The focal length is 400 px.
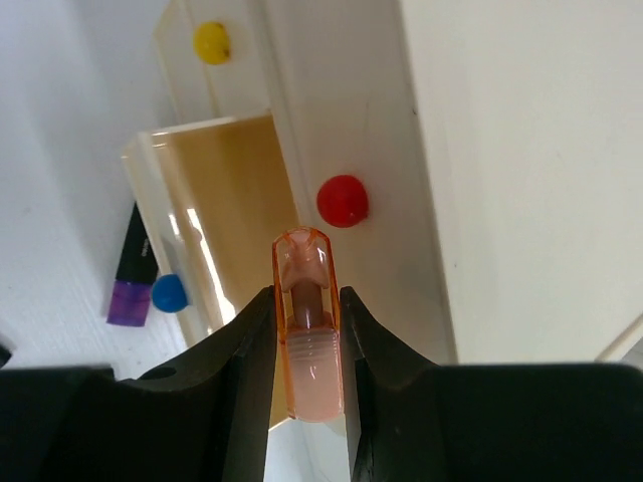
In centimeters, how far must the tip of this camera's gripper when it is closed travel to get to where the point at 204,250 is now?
5.0

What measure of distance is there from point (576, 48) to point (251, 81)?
128 millimetres

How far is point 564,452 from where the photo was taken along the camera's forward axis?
0.029 m

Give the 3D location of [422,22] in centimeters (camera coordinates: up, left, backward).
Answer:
(5.7, -2.6, -10.2)

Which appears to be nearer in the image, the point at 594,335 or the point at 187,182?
the point at 187,182

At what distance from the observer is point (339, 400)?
0.472 feet

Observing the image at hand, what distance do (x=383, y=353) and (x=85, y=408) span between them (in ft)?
0.196

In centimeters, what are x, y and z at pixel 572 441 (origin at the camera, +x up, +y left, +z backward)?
(-1.5, -1.9, -3.0)

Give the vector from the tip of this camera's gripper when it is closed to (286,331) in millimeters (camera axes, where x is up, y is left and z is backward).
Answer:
(-11, 7, 12)

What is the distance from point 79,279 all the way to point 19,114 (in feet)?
0.365

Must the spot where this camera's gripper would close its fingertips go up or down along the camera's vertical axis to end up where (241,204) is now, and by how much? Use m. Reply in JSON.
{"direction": "up", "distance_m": 0.036}

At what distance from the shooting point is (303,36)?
0.438ft

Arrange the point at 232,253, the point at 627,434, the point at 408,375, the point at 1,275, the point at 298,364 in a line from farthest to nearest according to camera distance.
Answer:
the point at 1,275
the point at 232,253
the point at 298,364
the point at 408,375
the point at 627,434

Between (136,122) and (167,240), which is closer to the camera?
(167,240)

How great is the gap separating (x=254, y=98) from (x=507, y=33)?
4.19 inches

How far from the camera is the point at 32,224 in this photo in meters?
0.255

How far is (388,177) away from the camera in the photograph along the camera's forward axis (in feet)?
0.407

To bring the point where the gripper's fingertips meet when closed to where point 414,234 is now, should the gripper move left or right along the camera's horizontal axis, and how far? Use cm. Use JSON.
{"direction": "right", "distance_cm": 3.3}

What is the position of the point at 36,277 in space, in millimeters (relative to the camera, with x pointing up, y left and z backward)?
(-22, 190, -260)

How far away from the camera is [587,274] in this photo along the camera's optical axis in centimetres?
16.8

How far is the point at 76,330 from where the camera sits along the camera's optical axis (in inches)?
10.89

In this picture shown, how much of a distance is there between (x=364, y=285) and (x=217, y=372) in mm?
95

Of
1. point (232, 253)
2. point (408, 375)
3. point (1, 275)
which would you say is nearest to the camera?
point (408, 375)

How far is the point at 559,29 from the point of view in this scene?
0.136 metres

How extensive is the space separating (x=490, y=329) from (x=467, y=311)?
0.015 m

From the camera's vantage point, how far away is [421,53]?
103 mm

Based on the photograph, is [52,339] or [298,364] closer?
[298,364]
